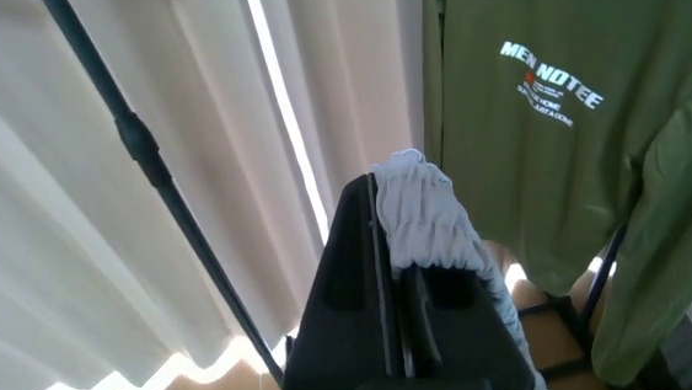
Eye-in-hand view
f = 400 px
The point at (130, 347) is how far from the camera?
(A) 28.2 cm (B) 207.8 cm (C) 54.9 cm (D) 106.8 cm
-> (D) 106.8 cm
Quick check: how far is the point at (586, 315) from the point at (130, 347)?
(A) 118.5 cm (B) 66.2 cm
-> (A) 118.5 cm
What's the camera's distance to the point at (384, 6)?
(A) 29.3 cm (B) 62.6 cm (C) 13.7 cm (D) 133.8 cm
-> (B) 62.6 cm
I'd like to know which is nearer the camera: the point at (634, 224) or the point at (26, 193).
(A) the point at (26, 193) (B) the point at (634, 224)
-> (B) the point at (634, 224)
